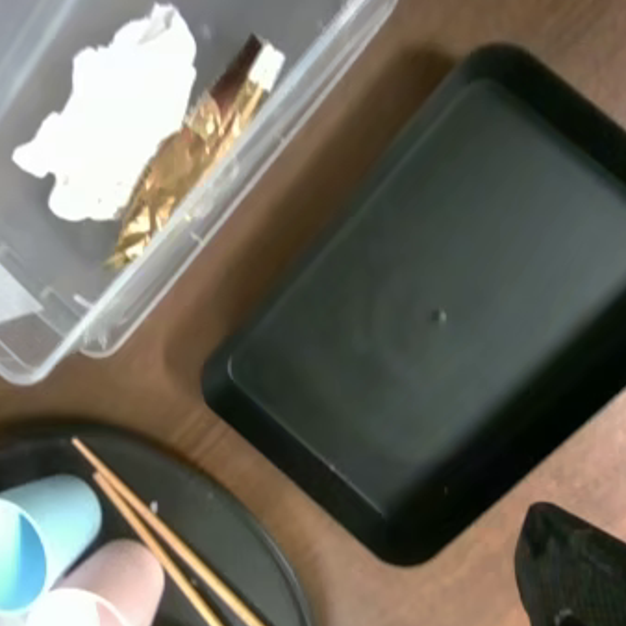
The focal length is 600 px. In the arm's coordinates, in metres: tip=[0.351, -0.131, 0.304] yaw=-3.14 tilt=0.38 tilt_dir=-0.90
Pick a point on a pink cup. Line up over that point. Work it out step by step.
Pink cup: pixel (95, 612)
Going straight down, the gripper lands at: (345, 301)
Gap right in the image: about -0.156 m
Gap up in the image: about -0.211 m
Image right, in the arm's axes = (cos(yaw), sin(yaw)) = (cos(-3.14), sin(-3.14)) = (-1.000, -0.002)
Image up, in the arm's axes = (-sin(yaw), cos(yaw)) = (0.002, -1.000)
Move = gap right * image right + gap up * image up = -0.156 * (-1.000, -0.002) + (-0.211) * (0.002, -1.000) = (0.156, 0.211) m
Target = tip + move = (0.351, -0.131) + (0.156, 0.211) = (0.507, 0.080) m
Length of the move = sqrt(0.156^2 + 0.211^2) = 0.262 m
Lined up already (within 0.02 m)? 0.262 >= 0.02, so no
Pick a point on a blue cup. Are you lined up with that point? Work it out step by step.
Blue cup: pixel (58, 515)
Going straight down, the gripper lands at: (345, 301)
Gap right in the image: about -0.184 m
Gap up in the image: about -0.147 m
Image right, in the arm's axes = (cos(yaw), sin(yaw)) = (cos(-3.14), sin(-3.14)) = (-1.000, -0.002)
Image up, in the arm's axes = (-sin(yaw), cos(yaw)) = (0.002, -1.000)
Move = gap right * image right + gap up * image up = -0.184 * (-1.000, -0.002) + (-0.147) * (0.002, -1.000) = (0.184, 0.147) m
Target = tip + move = (0.351, -0.131) + (0.184, 0.147) = (0.535, 0.016) m
Length of the move = sqrt(0.184^2 + 0.147^2) = 0.236 m
Lined up (within 0.02 m)? 0.236 >= 0.02, so no
